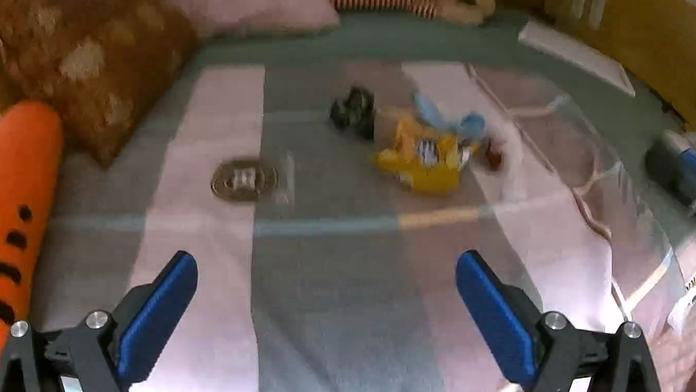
Suppose the camera were aimed squarely at the blue wrapper at 472,126. Which way, left or right, should it pan to center the round dark packet at 245,180? left
A tight bounding box around the black wrapper at 352,111 must grow to also include the round dark packet at 245,180. Which side edge has to be pushed outward, the right or left one? left
Is pulling the black wrapper at 352,111 to the left in the photo a way to move it away from the blue wrapper at 472,126? yes
